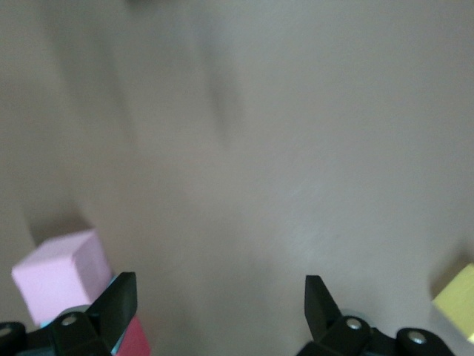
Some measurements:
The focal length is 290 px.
Operator: Determine the left-right offset of the pink block from the fingertips.
A: left 0.166 metres B: right 0.166 metres
Robot: A
Operator: Depth to the pink block, please.
A: 0.154 metres B: 0.281 metres C: 0.513 metres
Robot: B
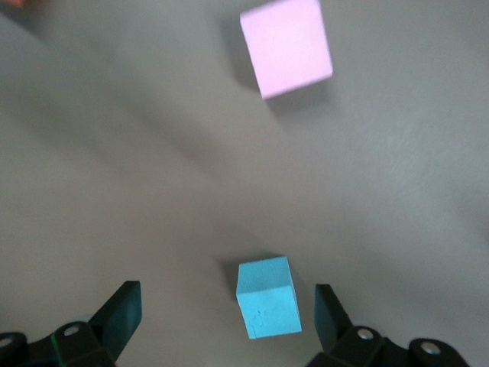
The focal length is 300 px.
Operator: Determine the left-right offset of the pink cube at x=287, y=45 from the fingertips.
A: left 0.042 metres B: right 0.042 metres
Robot: B
Operator: Depth to the pink cube at x=287, y=45, please.
A: 0.229 metres B: 0.422 metres
Robot: A
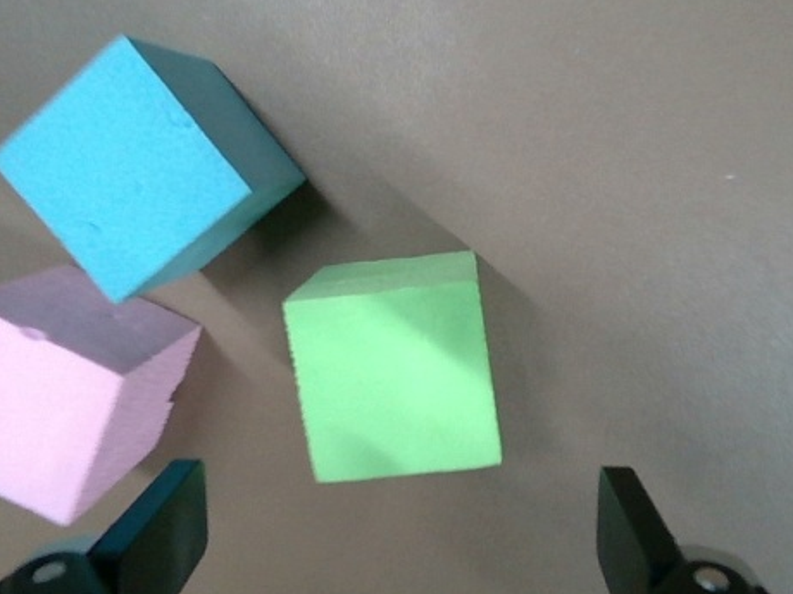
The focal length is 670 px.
Operator: Determine the left-right offset of the green block at x=392, y=367 from the fingertips. Use m.
Robot: Left 0.006 metres.
Operator: Depth to the green block at x=392, y=367, please.
A: 0.107 metres B: 0.205 metres C: 0.029 metres D: 0.055 metres
Robot: B
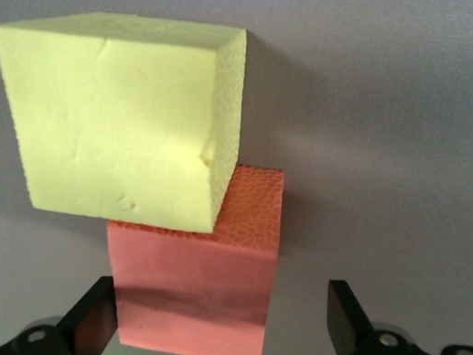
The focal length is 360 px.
Operator: Determine the left-right offset of the salmon-red block at x=196, y=293 from the fingertips. Use m.
Robot: Left 0.008 metres.
Operator: Depth to the salmon-red block at x=196, y=293, please.
A: 0.127 metres B: 0.080 metres
Robot: A
